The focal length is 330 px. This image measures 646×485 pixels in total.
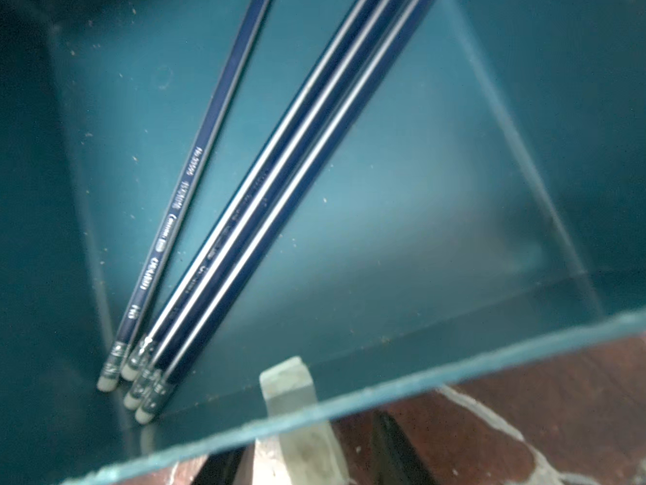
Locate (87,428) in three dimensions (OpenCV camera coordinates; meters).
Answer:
(-0.088, 0.065, 0.118)

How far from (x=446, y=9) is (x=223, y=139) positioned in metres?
0.096

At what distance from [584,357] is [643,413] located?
0.019 m

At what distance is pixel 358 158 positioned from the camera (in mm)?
123

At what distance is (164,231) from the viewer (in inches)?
5.30

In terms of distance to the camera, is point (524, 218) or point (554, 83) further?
point (524, 218)

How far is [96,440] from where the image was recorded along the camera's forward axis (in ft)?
0.392

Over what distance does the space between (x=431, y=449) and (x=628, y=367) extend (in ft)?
0.202

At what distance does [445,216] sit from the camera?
0.373ft

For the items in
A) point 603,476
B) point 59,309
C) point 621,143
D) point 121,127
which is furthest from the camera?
point 121,127

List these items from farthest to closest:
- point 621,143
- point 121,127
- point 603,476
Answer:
point 121,127 → point 603,476 → point 621,143

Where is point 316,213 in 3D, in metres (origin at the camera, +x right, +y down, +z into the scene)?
(-0.003, -0.010, 0.125)

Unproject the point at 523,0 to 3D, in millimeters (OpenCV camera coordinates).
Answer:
(50, -57, 84)

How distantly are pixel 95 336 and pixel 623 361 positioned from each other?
18.7cm

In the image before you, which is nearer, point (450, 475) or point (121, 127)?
point (450, 475)

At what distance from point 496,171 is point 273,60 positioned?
9.6cm

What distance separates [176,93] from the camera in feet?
0.479

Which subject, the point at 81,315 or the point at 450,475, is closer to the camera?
the point at 450,475

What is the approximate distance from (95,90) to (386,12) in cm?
14.1

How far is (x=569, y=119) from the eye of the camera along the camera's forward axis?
84 mm

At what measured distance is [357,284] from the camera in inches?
4.64

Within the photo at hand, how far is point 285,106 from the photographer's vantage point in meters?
0.133

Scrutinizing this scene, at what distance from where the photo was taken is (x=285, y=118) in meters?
0.128
